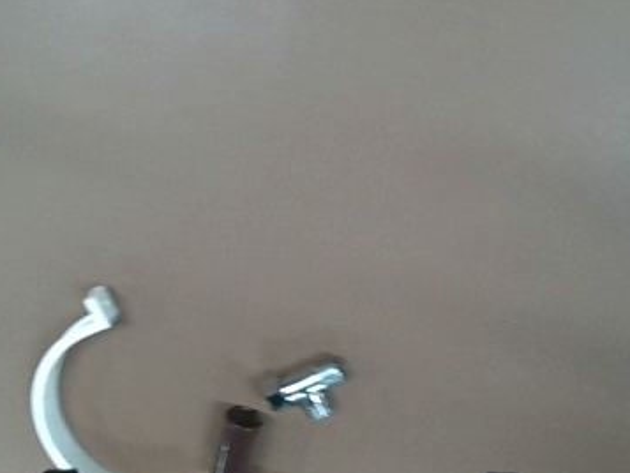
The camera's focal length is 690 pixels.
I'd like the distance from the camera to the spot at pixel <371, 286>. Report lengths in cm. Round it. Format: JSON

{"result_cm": 49}

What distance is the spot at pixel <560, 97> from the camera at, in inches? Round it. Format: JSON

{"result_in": 18}

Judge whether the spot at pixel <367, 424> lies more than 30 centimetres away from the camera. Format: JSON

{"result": true}

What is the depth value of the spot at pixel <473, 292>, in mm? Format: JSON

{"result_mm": 488}

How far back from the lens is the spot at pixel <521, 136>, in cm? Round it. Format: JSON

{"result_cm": 46}

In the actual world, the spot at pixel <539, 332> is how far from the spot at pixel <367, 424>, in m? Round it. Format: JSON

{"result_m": 0.15}

